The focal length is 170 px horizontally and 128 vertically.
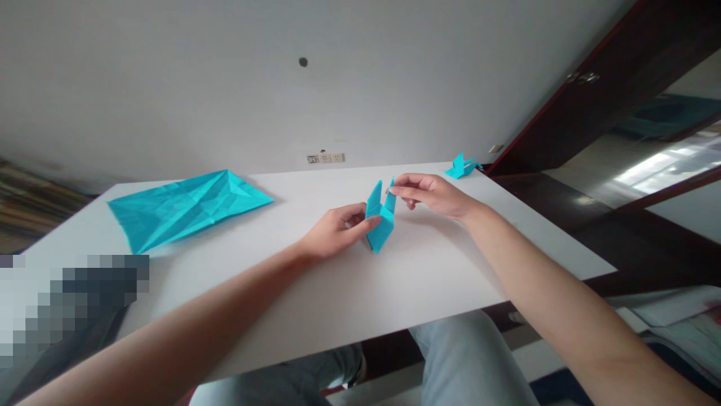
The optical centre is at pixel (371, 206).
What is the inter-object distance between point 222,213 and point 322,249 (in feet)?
0.81

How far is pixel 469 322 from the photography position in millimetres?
391

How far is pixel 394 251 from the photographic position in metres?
0.29

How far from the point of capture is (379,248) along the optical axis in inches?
10.49

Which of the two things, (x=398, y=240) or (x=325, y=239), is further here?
(x=398, y=240)

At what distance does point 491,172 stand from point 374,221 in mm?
2003

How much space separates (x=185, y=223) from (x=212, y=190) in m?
0.12

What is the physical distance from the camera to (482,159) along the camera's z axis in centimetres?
163.8

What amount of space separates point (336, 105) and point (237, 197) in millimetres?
1104

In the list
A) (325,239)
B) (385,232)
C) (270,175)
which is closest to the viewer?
(325,239)

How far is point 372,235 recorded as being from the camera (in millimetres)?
269

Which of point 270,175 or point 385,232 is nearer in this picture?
point 385,232

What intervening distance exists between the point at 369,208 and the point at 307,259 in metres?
0.12

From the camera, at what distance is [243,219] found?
32.5 cm

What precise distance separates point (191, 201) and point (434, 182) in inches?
18.51

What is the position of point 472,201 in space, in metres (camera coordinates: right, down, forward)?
(0.144, -0.009, 0.250)

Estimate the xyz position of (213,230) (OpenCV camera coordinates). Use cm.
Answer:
(-27.5, 5.6, 30.3)

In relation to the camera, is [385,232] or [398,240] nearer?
[385,232]

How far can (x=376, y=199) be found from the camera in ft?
0.87

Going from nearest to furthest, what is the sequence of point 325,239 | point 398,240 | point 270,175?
1. point 325,239
2. point 398,240
3. point 270,175

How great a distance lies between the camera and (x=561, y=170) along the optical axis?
1.88 metres

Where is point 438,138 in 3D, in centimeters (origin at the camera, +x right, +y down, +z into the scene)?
(55.8, -74.9, 146.3)

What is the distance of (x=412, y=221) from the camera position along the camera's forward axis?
1.121ft
